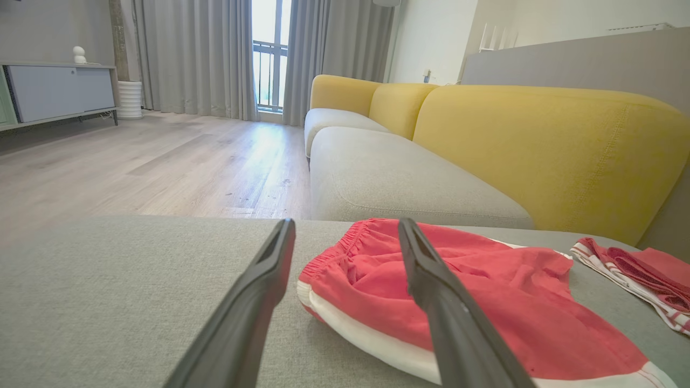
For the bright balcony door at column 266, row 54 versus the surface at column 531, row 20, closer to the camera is the surface at column 531, row 20.
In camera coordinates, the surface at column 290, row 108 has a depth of 3.4m.
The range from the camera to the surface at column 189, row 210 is 1.1m.
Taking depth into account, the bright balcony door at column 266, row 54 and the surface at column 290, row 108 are 0.7m apart.
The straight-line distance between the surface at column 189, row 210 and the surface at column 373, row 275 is 1.1m.
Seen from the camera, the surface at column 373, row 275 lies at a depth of 0.2m.
